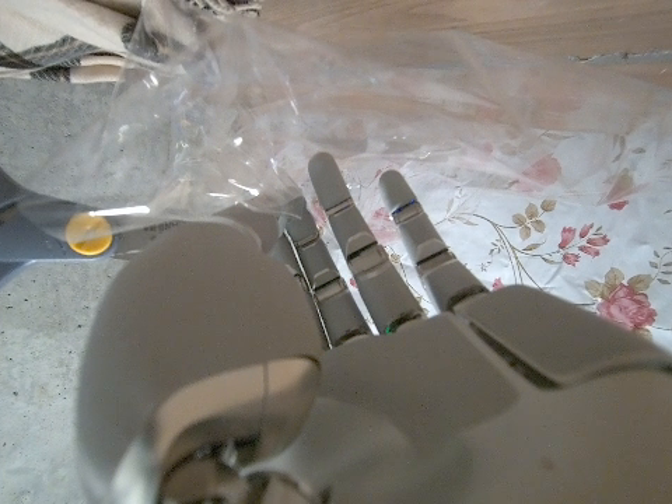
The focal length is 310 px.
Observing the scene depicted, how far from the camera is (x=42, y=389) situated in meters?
0.737

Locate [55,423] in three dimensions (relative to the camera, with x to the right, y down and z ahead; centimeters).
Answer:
(-77.9, 43.7, 78.4)

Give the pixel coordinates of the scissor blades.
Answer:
[140, 233]

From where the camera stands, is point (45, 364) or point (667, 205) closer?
point (667, 205)

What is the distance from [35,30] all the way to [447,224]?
593mm

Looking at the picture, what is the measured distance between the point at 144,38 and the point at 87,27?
45mm

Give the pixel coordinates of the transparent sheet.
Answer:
(287,97)

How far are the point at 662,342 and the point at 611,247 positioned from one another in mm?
126

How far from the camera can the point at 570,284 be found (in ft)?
1.645

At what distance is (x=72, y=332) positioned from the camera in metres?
0.760

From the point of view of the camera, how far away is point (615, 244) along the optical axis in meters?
0.471

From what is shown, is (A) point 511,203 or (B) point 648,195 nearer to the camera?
(B) point 648,195

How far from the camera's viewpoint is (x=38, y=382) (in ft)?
2.381

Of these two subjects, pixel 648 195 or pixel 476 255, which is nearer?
pixel 648 195

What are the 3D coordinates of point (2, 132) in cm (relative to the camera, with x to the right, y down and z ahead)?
(-65.3, -21.5, 55.7)

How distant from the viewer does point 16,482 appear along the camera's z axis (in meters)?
0.740

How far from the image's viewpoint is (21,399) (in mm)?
703

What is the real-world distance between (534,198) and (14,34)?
0.642m

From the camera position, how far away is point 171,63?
21.3 centimetres
